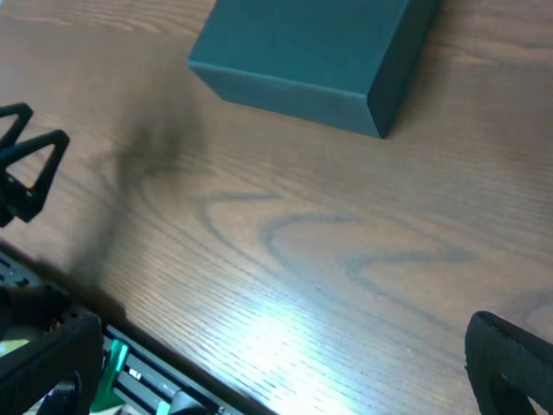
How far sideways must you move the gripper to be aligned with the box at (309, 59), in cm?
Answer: Something like 2.5 cm to the right.
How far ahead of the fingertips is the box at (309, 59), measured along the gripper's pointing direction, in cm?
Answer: 27.5 cm more.
